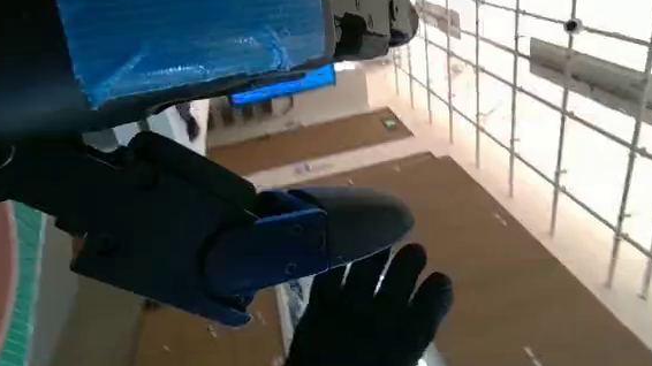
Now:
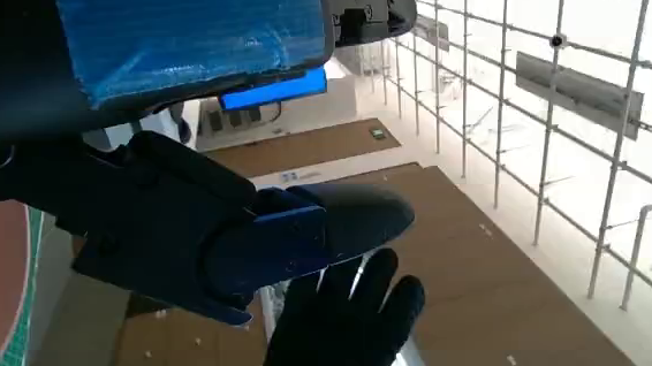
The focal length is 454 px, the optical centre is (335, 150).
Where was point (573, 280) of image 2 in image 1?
[590, 269]
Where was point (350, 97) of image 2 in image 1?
[361, 88]
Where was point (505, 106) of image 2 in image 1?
[518, 93]
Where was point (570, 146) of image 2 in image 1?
[586, 133]
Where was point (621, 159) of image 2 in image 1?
[639, 145]
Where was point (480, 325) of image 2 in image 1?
[496, 316]
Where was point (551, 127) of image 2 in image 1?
[566, 114]
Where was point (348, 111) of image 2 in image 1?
[359, 102]
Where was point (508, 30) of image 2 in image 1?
[521, 16]
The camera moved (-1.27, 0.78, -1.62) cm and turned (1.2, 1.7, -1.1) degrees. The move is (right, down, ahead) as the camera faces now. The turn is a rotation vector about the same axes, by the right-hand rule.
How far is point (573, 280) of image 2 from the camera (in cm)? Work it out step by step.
Same point in image 1: (590, 269)
Lens distortion: small
Corrected for the turn = (590, 269) rotated by (-1.2, -1.7, 1.1) degrees = (572, 282)
Shift in y = 282 - 280 = 2 px, too small to triangulate
Depth: about 279.9 cm
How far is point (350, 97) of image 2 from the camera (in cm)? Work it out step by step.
Same point in image 1: (361, 88)
Lens distortion: small
Corrected for the turn = (361, 88) rotated by (-1.2, -1.7, 1.1) degrees = (349, 98)
Shift in x = 349 - 350 = -1 px, too small to triangulate
Depth: about 491.1 cm
